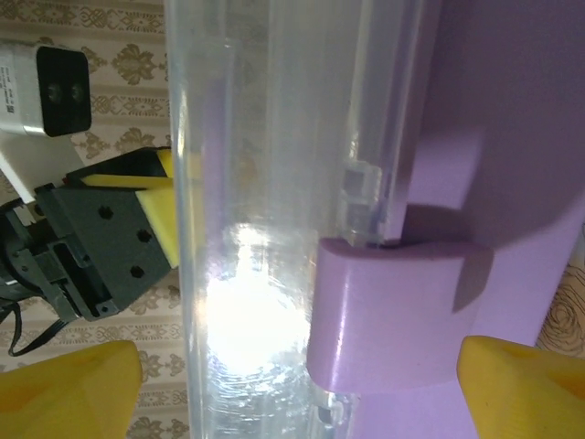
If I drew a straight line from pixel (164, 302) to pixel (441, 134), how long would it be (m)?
0.682 m
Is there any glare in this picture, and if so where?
Yes, a bright glare at lower centre-left
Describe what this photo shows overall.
A clear lid and a purple container side, joined by a purple latch, fill the middle and right of the view. On the left is a black robotic gripper with yellow fingers and a small camera, in front of a patterned beige surface. Two yellow gripper fingertips also poke in at the bottom corners.
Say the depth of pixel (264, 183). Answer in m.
0.100 m
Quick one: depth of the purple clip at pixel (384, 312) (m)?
0.096 m
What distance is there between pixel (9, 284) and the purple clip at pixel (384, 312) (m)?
0.202 m
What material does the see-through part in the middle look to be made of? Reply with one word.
Plastic
